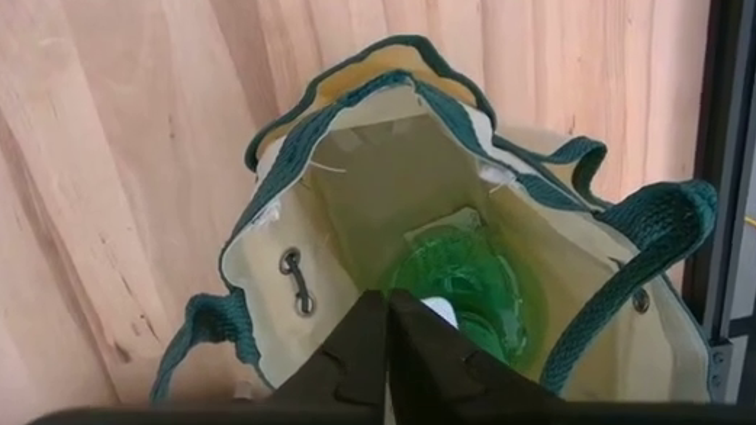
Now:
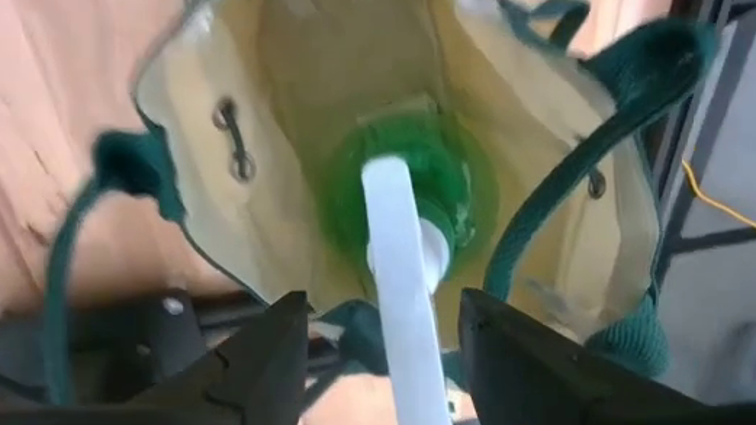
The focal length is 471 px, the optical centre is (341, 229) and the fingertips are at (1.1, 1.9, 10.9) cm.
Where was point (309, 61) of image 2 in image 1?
[357, 190]
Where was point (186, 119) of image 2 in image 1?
[259, 276]
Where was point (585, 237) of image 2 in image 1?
[637, 346]
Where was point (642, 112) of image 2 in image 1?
[661, 258]
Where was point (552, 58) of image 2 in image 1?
[571, 210]
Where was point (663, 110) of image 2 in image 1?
[678, 260]
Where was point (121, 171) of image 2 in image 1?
[207, 325]
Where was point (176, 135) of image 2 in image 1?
[251, 292]
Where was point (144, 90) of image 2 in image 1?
[226, 261]
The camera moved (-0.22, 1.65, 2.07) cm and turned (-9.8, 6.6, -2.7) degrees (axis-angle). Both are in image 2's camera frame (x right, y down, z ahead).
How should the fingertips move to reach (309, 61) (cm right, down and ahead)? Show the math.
Same point in image 1: (357, 190)
Lens distortion: small
With the camera's turn undone = (357, 190) rotated by (9.8, -6.6, 2.7) degrees = (306, 106)
Parallax in y = 106 - 61 = 45 px
Pixels from centre = 106 - 229 = -123 px
Depth = (focal length * move down - pixels from centre * move ahead) / parallax = (471 * 1.65 - (-123) * 2.07) / 45 = (777.15 - (-254.61)) / 45 = 1031.76 / 45 = 22.9 cm
Right of the camera = (x - centre x) * depth / focal length = (309 - 341) * 22.9 / 471 = -1.6 cm
Down from the camera = (y - centre y) * depth / focal length = (61 - 229) * 22.9 / 471 = -8.2 cm
Offset = (right, down, depth) - fingertips = (-1.6, -8.2, 22.9) - (1.1, 1.9, 10.9) = (-2.7, -10.1, 12.0) cm
If I closed now, would that point be between the fingertips? no
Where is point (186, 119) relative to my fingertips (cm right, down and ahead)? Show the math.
Same point in image 1: (259, 276)
Lens distortion: small
With the camera's turn undone = (259, 276) rotated by (9.8, -6.6, 2.7) degrees = (202, 190)
Parallax in y = 190 - 119 = 71 px
Pixels from centre = 190 - 229 = -39 px
Depth = (focal length * move down - pixels from centre * move ahead) / parallax = (471 * 1.65 - (-39) * 2.07) / 71 = (777.15 - (-80.73)) / 71 = 857.88 / 71 = 12.1 cm
Right of the camera = (x - centre x) * depth / focal length = (186 - 341) * 12.1 / 471 = -4.0 cm
Down from the camera = (y - centre y) * depth / focal length = (119 - 229) * 12.1 / 471 = -2.8 cm
Offset = (right, down, depth) - fingertips = (-4.0, -2.8, 12.1) - (1.1, 1.9, 10.9) = (-5.1, -4.7, 1.2) cm
If I closed now, would that point be between the fingertips? no
